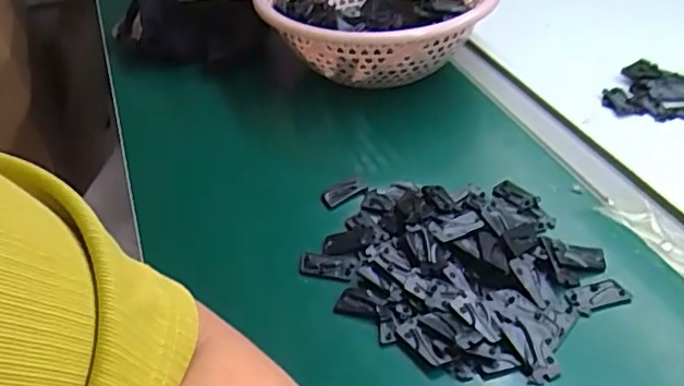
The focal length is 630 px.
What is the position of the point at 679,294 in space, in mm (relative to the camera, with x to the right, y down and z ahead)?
(193, 58, 358)

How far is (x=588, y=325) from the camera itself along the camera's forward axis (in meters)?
0.347

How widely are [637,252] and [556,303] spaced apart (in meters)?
0.070

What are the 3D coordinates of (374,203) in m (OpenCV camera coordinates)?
(0.022, 0.007, 0.424)

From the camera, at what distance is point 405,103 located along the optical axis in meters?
0.578

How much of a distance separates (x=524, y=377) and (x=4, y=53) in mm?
806

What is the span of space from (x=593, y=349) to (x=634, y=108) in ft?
0.737

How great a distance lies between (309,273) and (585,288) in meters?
0.162

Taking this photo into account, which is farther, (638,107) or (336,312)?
(638,107)

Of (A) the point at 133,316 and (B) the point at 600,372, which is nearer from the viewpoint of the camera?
(A) the point at 133,316

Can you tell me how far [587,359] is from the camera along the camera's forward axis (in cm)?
32.9

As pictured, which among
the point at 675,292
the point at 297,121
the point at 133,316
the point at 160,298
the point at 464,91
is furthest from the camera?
the point at 297,121

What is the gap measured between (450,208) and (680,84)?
0.240m

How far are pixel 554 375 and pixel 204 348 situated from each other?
18.2cm

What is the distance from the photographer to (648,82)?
49.5 cm

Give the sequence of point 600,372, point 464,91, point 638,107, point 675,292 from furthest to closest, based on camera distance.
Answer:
point 464,91
point 638,107
point 675,292
point 600,372

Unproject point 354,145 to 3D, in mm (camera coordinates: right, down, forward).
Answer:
(13, -48, 633)

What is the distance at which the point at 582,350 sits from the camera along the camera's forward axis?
33.3 centimetres

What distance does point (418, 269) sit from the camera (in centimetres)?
36.1

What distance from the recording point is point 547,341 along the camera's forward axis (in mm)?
334

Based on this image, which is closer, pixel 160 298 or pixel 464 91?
pixel 160 298

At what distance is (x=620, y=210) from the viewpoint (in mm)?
411

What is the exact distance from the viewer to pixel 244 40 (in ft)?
1.843
